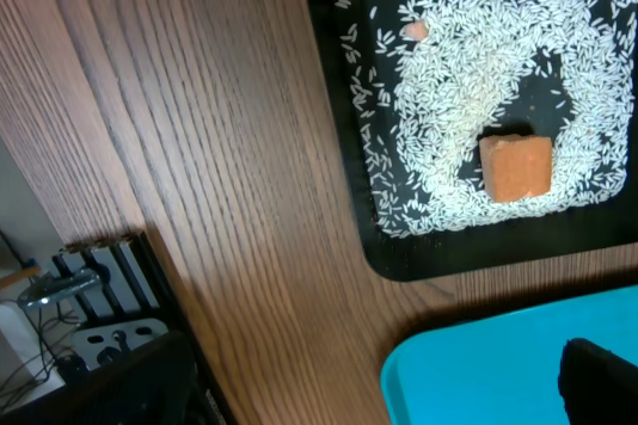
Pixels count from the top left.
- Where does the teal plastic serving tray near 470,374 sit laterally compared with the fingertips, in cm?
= right by 7.7
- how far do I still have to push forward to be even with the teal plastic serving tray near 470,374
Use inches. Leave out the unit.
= 6.3
